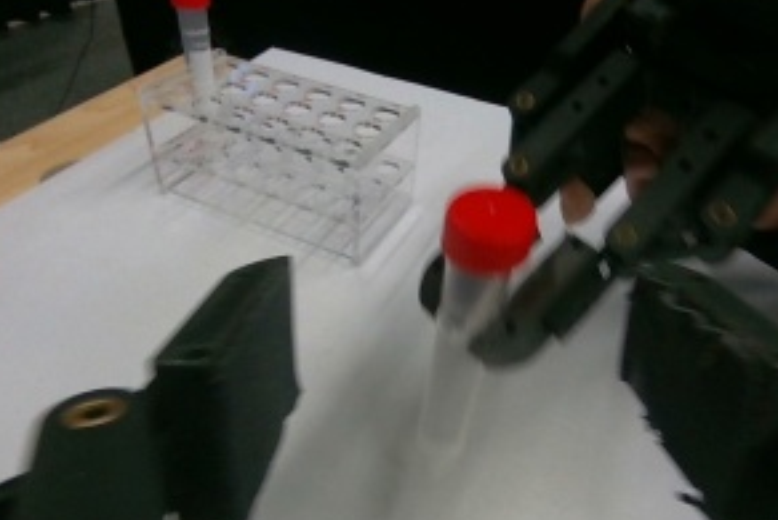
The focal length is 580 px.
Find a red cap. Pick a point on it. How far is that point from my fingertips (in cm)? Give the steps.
Where the fingertips would meet: at (456, 319), depth ≈ 11.4 cm
Red cap: at (491, 212), depth ≈ 13.7 cm
Forward = object depth - fingertip depth = 13.7 - 11.4 = 2.3 cm
Right of the fingertips ≈ 1.0 cm
Down from the fingertips ≈ -2.4 cm
Total distance = √(forward² + right² + down²) = √(2.3² + 1.0² + (-2.4)²) = 3.5 cm
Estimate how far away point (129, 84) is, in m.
0.550
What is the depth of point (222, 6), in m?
1.391
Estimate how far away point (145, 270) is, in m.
0.337
